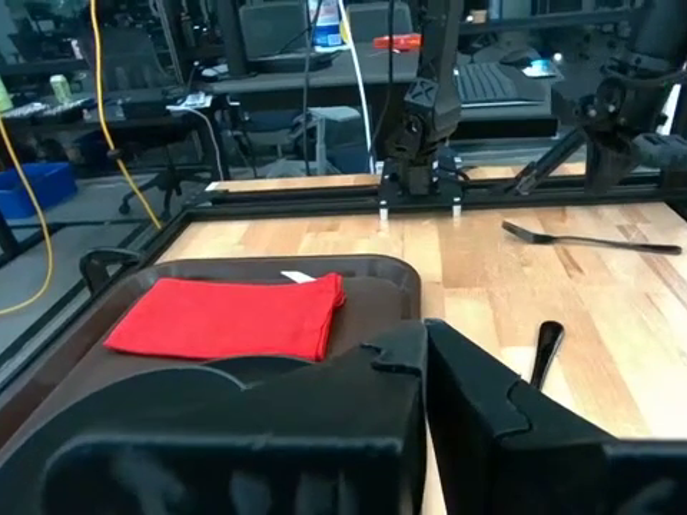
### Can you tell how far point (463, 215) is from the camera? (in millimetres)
about 656 mm

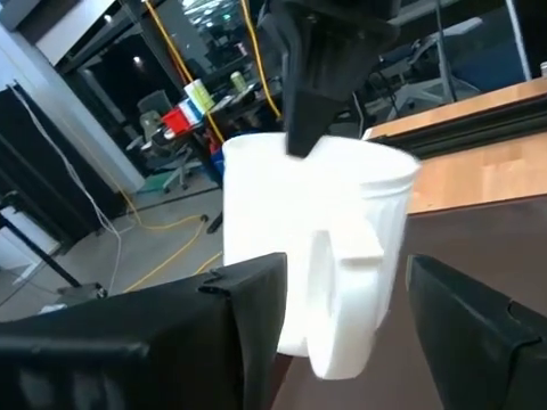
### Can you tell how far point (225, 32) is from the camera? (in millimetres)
about 3643 mm

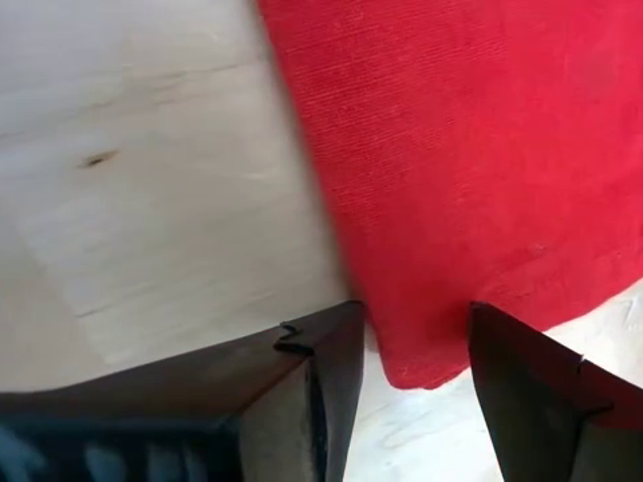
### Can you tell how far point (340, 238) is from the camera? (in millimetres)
about 98 mm

